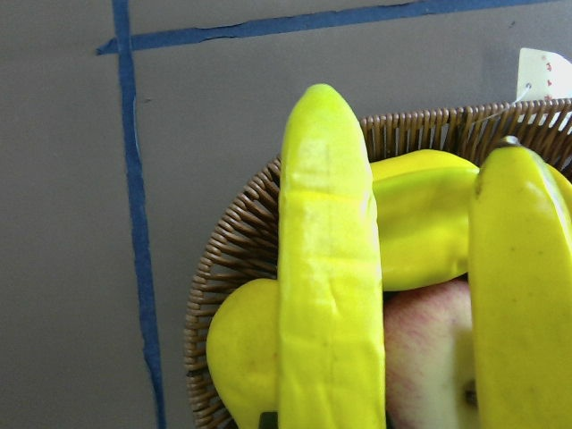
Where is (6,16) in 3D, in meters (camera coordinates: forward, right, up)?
(0.259, -0.177, 0.124)

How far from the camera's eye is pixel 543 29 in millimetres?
260

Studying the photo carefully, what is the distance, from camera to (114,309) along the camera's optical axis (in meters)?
0.247

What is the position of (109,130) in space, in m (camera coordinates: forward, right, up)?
(0.254, -0.109, 0.051)

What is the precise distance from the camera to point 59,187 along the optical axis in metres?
0.252

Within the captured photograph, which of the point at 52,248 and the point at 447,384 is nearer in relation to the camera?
the point at 447,384

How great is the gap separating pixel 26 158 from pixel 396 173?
0.220 m

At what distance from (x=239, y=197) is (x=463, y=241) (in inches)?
4.18

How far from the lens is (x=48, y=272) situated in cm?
24.8

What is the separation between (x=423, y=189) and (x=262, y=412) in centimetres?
11.3

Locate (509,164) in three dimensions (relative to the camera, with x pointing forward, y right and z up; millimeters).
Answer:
(148, 80, 18)

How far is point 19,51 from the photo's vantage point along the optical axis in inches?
10.15

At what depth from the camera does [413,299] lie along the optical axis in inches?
7.15

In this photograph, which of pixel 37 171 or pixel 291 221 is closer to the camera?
pixel 291 221

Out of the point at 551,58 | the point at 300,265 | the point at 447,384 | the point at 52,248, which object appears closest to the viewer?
the point at 300,265

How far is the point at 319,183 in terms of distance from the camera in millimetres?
144

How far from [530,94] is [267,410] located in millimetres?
210

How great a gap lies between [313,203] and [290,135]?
2.9 cm

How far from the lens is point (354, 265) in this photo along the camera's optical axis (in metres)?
0.138

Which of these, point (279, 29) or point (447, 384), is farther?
point (279, 29)

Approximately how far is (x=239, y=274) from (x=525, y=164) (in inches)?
5.61

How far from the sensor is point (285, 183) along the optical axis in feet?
0.480

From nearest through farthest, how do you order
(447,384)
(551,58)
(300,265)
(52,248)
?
(300,265)
(447,384)
(551,58)
(52,248)
